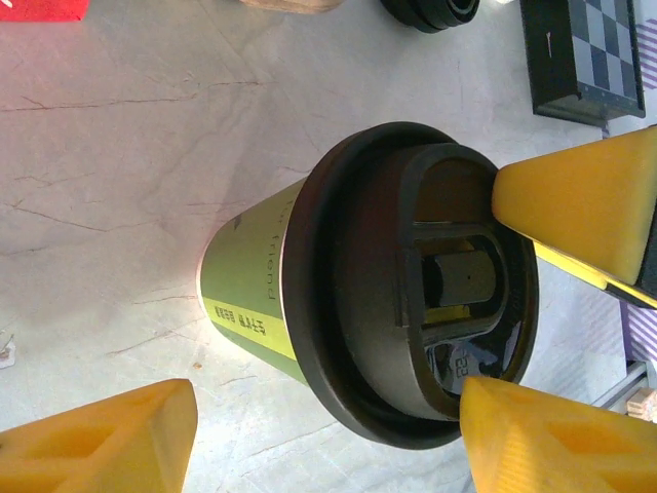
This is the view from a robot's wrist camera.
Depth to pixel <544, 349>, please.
0.374 m
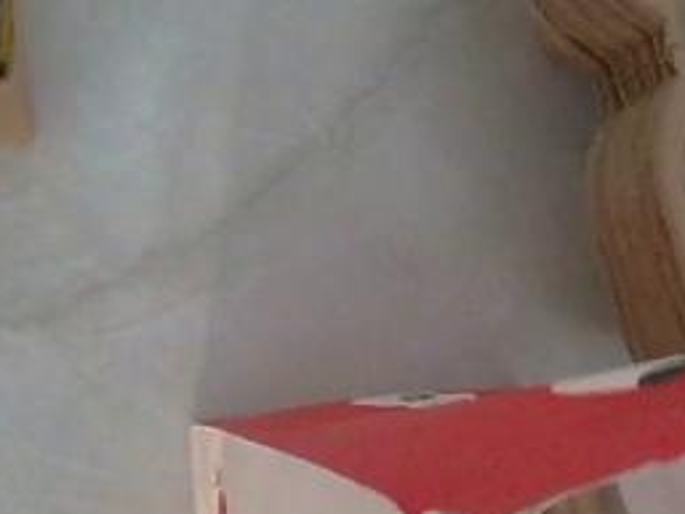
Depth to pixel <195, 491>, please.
0.321 m
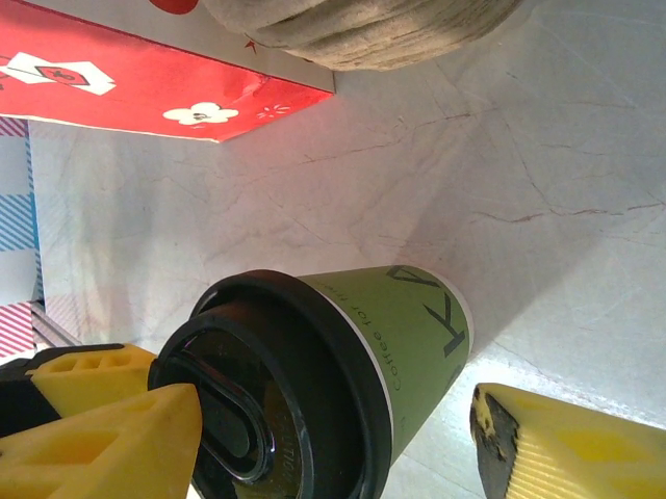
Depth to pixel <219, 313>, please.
0.119 m
